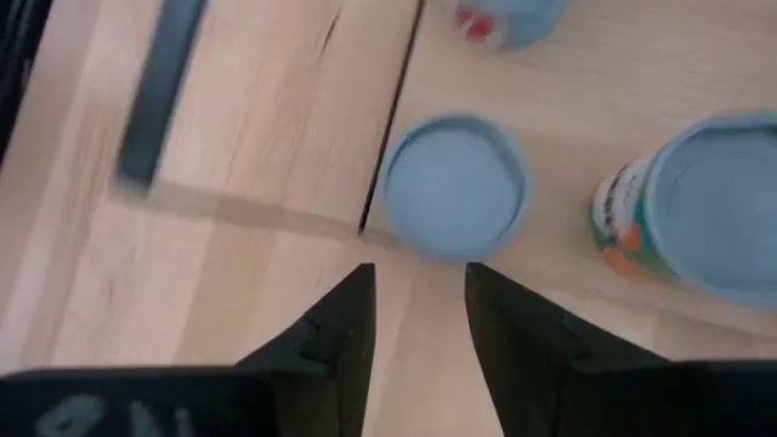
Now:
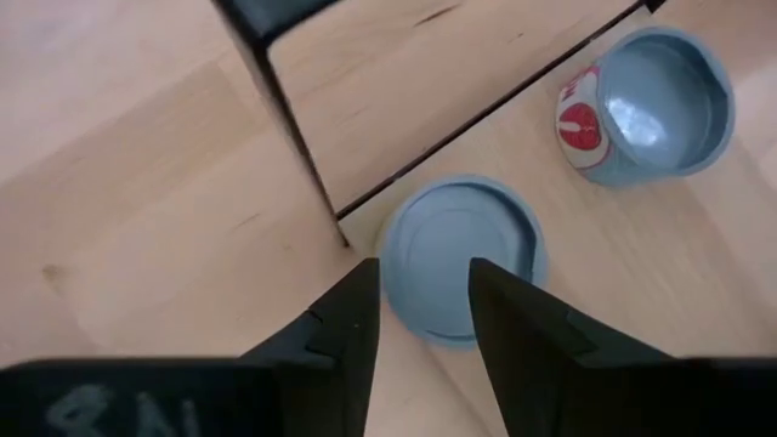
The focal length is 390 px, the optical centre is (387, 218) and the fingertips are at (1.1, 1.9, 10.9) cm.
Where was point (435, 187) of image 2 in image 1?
[399, 148]
